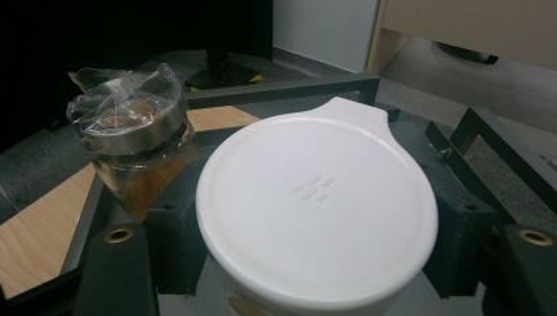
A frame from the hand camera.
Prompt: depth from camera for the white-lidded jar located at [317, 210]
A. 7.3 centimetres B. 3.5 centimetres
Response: A

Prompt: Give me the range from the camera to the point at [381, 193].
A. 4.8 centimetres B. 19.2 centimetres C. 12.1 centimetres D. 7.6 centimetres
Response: D

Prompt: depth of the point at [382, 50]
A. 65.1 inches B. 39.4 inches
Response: A

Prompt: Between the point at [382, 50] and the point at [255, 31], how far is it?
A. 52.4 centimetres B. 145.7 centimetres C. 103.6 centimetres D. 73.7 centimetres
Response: D

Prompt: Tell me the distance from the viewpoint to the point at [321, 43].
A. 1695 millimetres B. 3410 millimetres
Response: A

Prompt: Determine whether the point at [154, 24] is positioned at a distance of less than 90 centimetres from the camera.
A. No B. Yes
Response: A

